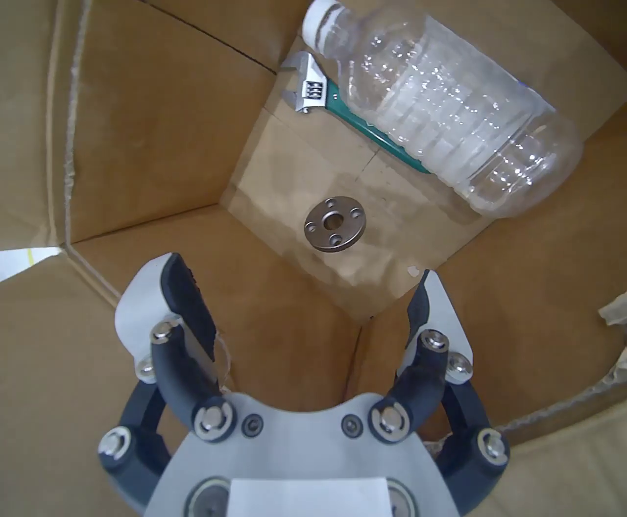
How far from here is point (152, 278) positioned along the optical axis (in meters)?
0.089

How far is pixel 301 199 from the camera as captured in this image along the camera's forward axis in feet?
0.805

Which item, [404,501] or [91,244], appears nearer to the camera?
[404,501]

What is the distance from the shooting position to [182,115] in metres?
0.165

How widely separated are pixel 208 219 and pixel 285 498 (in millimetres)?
252

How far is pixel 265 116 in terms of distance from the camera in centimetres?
22.4

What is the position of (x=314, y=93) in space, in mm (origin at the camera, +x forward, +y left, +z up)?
(195, -7, 143)

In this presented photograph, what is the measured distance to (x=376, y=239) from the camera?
23.4 cm

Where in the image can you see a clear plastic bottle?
[451,108]

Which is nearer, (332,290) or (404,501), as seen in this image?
(404,501)

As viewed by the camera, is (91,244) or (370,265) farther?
(370,265)

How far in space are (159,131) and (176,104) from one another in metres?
0.022

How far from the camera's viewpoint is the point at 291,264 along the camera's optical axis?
28.3 cm

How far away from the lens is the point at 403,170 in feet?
0.653

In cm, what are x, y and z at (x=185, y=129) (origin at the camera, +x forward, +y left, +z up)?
(17.5, 9.2, 10.1)

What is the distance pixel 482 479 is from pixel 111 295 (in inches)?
8.73

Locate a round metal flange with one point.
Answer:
(334, 230)

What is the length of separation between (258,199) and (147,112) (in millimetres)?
132

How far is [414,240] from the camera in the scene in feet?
0.724

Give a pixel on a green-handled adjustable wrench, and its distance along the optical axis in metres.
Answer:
[338, 104], 0.192 metres
